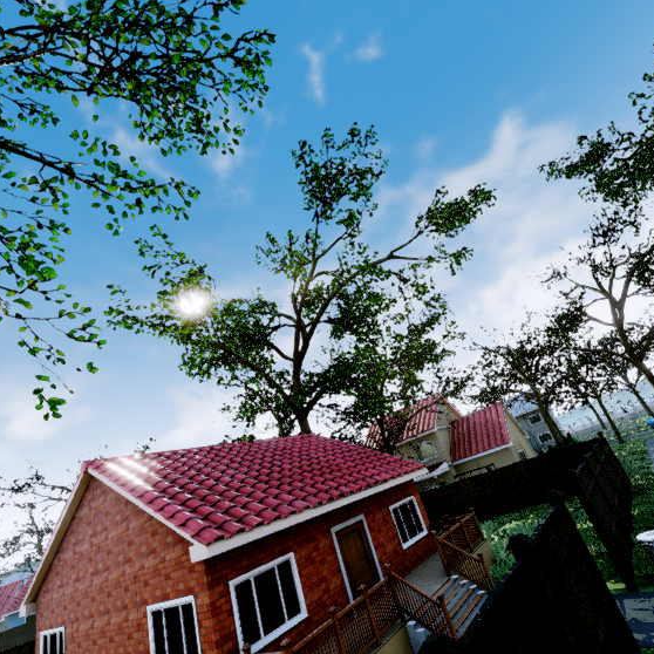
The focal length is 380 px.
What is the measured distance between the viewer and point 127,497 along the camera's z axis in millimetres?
9964

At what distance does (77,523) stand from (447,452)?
27.7 m

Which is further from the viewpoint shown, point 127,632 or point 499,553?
point 499,553

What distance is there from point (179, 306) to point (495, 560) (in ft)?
60.0

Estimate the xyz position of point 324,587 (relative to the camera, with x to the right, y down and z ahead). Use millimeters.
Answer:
(-59, 6862, 10055)

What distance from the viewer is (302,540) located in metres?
10.3

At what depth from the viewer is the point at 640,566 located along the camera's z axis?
9.40 metres

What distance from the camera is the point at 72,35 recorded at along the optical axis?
1034cm

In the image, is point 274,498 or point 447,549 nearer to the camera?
point 274,498

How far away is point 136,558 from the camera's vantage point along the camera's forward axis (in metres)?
9.81

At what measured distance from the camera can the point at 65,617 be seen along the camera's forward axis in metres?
11.8

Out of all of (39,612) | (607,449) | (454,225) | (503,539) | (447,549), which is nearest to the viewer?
(447,549)

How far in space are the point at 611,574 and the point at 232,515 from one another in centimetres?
961

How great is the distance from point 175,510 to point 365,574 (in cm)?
617

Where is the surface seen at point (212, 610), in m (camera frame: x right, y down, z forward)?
(-2.32, 5.77, 7.85)

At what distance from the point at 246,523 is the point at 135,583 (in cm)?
363

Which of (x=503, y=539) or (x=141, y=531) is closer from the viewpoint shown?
(x=141, y=531)

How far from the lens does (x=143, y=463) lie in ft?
39.6

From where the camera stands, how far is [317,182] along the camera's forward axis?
22.2m

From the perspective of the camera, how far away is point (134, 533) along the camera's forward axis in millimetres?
10056

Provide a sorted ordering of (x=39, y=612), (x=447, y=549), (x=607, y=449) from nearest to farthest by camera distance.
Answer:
(x=447, y=549), (x=39, y=612), (x=607, y=449)

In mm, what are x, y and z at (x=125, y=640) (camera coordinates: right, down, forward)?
(-4952, 7746, 9575)

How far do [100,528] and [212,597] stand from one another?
5396 millimetres
